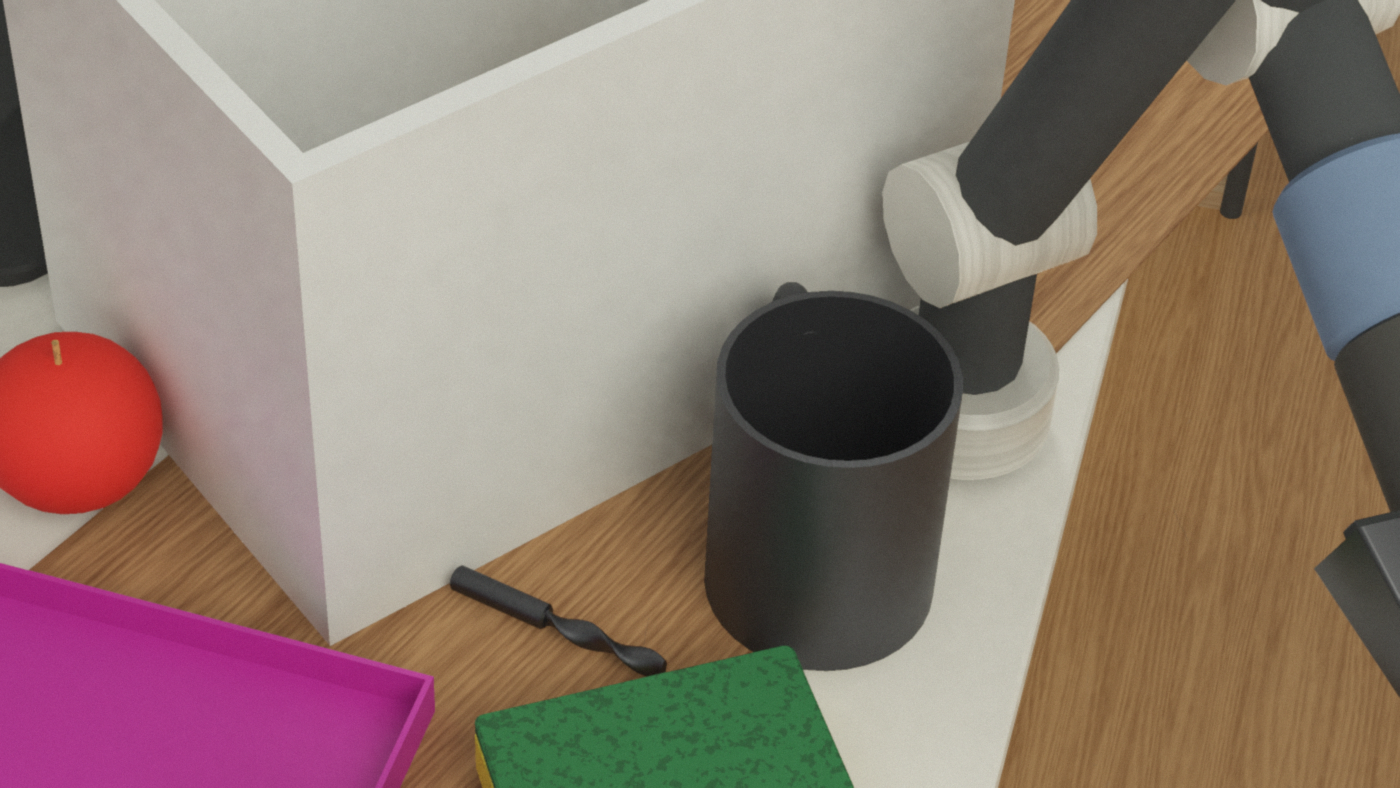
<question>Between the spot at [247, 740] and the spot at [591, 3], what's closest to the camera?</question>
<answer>The spot at [247, 740].</answer>
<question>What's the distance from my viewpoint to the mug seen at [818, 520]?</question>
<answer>About 0.998 meters.</answer>
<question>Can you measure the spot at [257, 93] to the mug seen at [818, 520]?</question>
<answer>About 0.299 meters.</answer>
